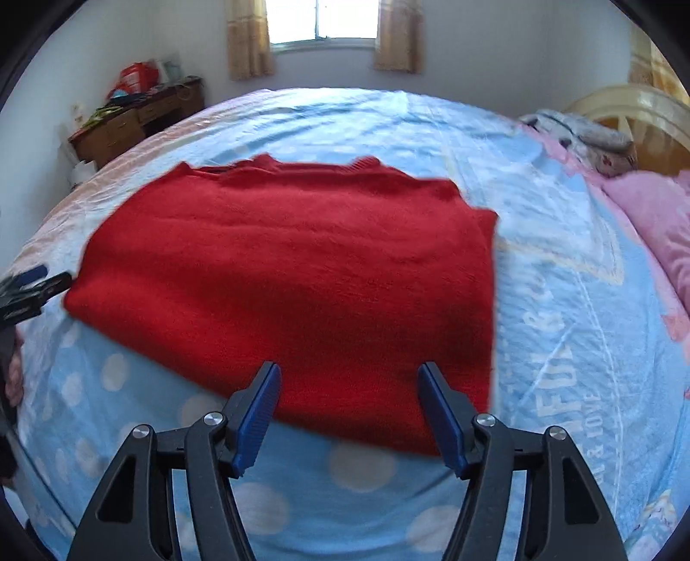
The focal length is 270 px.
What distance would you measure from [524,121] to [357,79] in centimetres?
124.7

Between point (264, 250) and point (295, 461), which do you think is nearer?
point (295, 461)

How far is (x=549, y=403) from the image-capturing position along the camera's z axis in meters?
0.116

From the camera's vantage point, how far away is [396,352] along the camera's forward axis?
12.7 centimetres

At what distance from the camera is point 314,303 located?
140 millimetres

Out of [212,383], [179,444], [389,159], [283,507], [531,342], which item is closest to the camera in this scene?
[179,444]

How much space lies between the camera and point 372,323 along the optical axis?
0.436 feet

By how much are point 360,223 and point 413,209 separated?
52 millimetres

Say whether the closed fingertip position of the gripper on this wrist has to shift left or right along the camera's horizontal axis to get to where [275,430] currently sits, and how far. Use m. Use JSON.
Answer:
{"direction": "left", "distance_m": 0.036}

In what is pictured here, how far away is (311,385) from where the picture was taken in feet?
0.402

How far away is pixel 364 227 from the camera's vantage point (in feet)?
0.602

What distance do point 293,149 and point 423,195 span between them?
226 millimetres

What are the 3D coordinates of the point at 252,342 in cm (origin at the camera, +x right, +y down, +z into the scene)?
(-5.1, 2.4, 13.4)

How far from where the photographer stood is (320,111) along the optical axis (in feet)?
1.753

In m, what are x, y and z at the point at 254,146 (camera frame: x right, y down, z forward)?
(-0.151, -0.247, 0.361)

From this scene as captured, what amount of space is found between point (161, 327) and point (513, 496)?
22.4 cm

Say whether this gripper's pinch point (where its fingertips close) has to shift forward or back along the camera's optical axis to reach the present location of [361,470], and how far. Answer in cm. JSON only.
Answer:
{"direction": "back", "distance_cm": 2.7}

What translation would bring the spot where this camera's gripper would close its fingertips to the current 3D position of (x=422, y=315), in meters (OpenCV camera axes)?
(0.038, -0.028, 0.004)

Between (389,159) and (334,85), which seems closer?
(389,159)

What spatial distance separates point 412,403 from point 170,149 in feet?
2.127

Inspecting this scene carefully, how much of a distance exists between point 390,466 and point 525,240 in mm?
234

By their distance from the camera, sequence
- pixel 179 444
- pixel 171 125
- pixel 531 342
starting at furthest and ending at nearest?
pixel 171 125 > pixel 531 342 > pixel 179 444

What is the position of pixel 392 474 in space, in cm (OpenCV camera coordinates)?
(2.1, 8.1, 10.1)

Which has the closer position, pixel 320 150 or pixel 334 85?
pixel 320 150

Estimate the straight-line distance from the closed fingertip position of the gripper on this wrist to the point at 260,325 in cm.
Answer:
5.4

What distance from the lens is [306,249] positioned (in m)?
0.166

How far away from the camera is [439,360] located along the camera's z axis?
0.125 meters
